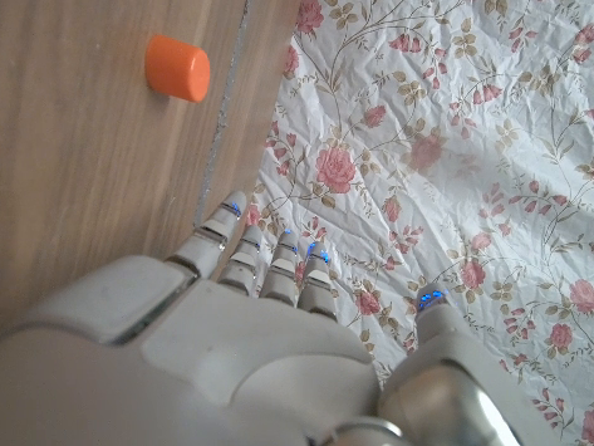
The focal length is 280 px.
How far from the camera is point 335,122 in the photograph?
538 millimetres

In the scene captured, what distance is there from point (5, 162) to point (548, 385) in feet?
2.669

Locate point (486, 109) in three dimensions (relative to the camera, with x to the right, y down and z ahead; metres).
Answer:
(0.350, -0.192, 0.518)

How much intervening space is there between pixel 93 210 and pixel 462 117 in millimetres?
580

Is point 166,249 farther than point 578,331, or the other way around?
point 578,331

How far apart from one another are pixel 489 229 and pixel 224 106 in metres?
0.524

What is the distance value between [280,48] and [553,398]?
799 mm

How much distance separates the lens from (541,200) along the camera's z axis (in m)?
0.526

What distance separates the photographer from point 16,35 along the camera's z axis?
9.1 centimetres

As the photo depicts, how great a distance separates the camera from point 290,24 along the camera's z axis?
487mm

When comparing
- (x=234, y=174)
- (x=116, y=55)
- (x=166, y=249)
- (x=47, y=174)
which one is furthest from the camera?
(x=234, y=174)

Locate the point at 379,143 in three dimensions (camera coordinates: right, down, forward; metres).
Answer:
(0.158, -0.138, 0.535)

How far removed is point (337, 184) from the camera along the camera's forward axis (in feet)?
1.751

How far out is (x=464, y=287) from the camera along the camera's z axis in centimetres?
53.0

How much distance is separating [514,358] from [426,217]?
0.317 meters

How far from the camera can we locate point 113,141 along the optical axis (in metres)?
0.142

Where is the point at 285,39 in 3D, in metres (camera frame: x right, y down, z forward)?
(-0.018, -0.276, 0.471)

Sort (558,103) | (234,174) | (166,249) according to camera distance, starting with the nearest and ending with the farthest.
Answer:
1. (166,249)
2. (234,174)
3. (558,103)

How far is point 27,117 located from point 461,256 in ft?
1.968

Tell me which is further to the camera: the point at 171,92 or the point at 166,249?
the point at 166,249

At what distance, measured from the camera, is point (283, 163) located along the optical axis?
536 mm

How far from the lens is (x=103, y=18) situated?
120 millimetres
